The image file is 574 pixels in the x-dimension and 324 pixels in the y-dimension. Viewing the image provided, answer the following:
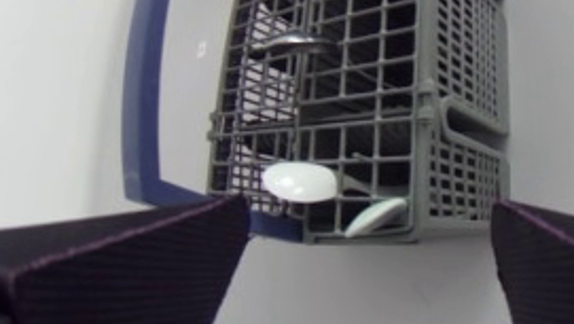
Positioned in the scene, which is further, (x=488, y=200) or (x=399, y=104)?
(x=488, y=200)

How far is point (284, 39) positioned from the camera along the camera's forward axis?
21.6 cm

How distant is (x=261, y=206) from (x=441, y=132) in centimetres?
10.3

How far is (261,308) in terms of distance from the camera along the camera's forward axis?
1.372ft

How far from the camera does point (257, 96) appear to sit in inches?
10.87

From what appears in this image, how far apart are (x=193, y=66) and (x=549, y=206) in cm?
43.0

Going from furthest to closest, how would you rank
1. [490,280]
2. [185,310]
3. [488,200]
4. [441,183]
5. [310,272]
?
[310,272] → [490,280] → [488,200] → [441,183] → [185,310]

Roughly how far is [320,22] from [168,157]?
0.37 m

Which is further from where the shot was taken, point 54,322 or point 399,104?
point 399,104

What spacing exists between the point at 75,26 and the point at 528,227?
30.72 inches

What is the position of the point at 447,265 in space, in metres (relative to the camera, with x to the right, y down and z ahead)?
(0.103, 0.071, 0.300)

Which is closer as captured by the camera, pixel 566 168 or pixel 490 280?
pixel 566 168

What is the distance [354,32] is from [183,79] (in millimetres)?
380

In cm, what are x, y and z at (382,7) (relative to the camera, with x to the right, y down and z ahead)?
(4.4, -7.3, 21.6)

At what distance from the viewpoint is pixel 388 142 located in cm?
21.0

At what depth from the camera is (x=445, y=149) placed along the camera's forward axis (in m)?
0.21

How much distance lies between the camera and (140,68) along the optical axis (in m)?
0.18

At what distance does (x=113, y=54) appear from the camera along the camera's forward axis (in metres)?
0.77

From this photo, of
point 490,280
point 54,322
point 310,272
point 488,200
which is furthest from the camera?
point 310,272

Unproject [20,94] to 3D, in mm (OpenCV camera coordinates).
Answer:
(-414, -83, 651)

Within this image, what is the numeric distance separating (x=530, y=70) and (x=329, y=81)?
0.14 m

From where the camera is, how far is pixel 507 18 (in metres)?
0.29

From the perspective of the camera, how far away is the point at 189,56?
1.881ft
